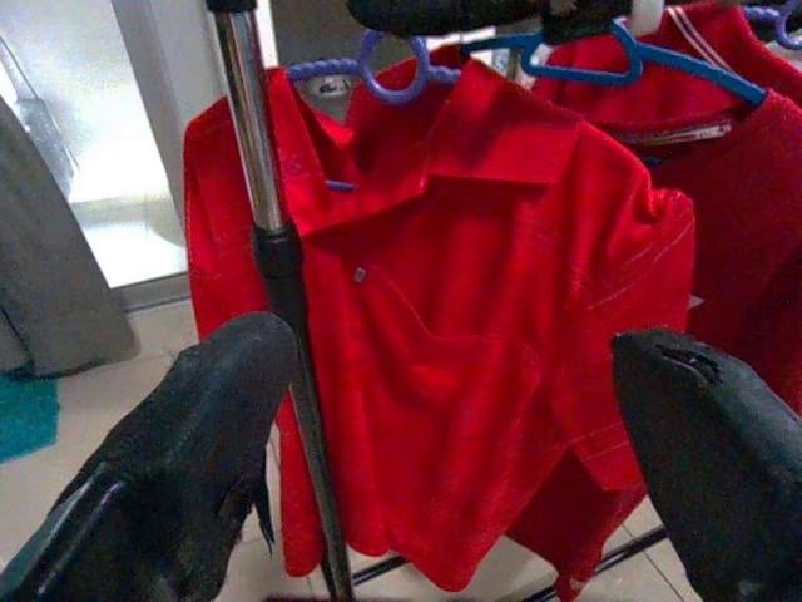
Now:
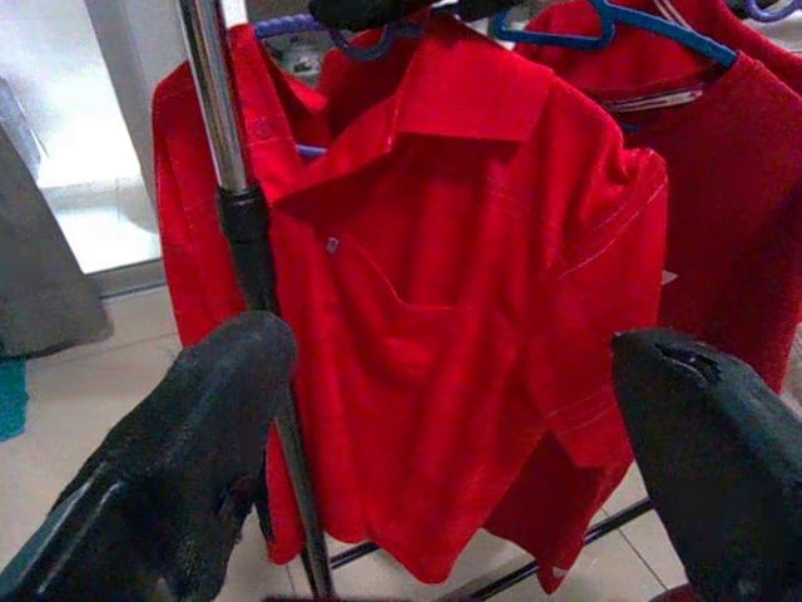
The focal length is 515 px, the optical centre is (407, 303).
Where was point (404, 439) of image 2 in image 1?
[427, 462]
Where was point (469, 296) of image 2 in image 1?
[495, 327]
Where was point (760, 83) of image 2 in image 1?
[787, 119]
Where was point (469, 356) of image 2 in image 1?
[494, 384]
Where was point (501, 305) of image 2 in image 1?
[527, 336]
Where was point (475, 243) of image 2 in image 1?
[502, 277]
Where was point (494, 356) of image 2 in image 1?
[519, 385]
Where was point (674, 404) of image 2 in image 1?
on the gripper
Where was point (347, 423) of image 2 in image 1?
[372, 444]
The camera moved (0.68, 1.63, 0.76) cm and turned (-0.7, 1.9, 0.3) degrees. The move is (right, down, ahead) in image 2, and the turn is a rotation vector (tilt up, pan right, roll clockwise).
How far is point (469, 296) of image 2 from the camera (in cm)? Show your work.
Same point in image 1: (495, 327)
Lens distortion: small
Corrected for the turn = (495, 327) rotated by (0.7, -1.9, -0.3) degrees = (478, 320)
Shift in y = 320 - 296 = 24 px
Pixels from centre = 320 - 303 = 17 px
Depth = (focal length * move down - pixels from centre * move ahead) / shift = (515 * 1.63 - 17 * 0.76) / 24 = (839.45 - 12.92) / 24 = 826.53 / 24 = 34.4 cm
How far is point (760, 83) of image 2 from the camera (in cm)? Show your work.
Same point in image 1: (787, 119)
Lens distortion: small
Corrected for the turn = (787, 119) rotated by (0.7, -1.9, -0.3) degrees = (762, 114)
Shift in y = 114 - 83 = 31 px
Pixels from centre = 114 - 303 = -189 px
Depth = (focal length * move down - pixels from centre * move ahead) / shift = (515 * 1.63 - (-189) * 0.76) / 31 = (839.45 - (-143.64)) / 31 = 983.09 / 31 = 31.7 cm
